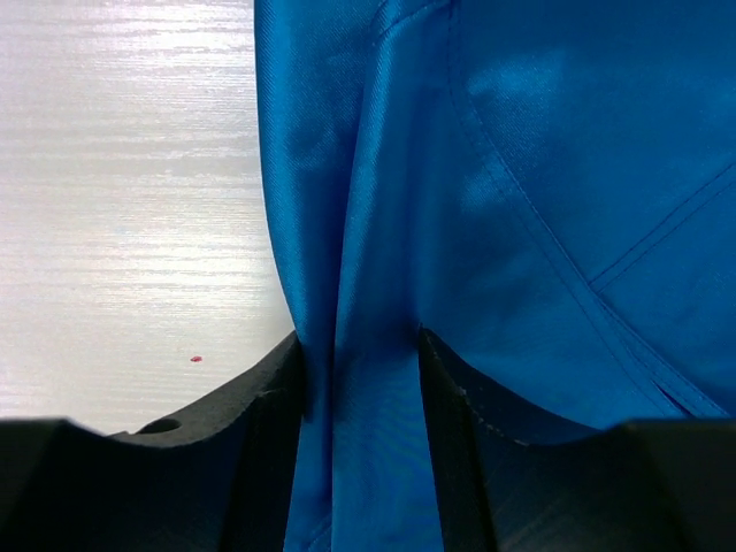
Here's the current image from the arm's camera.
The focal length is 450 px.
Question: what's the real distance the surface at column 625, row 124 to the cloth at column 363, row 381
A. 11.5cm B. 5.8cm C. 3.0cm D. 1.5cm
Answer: A.

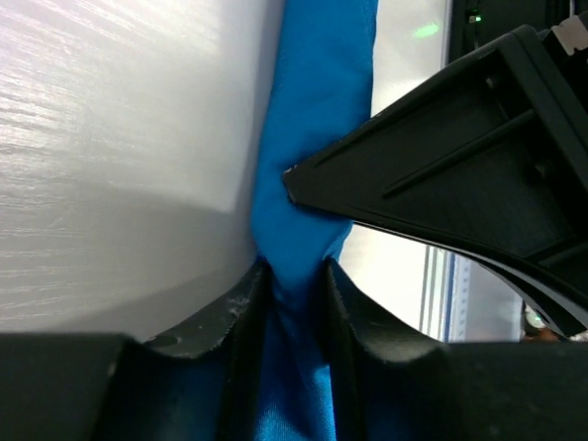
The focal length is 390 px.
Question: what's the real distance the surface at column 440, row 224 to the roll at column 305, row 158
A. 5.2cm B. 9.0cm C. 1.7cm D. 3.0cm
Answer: A.

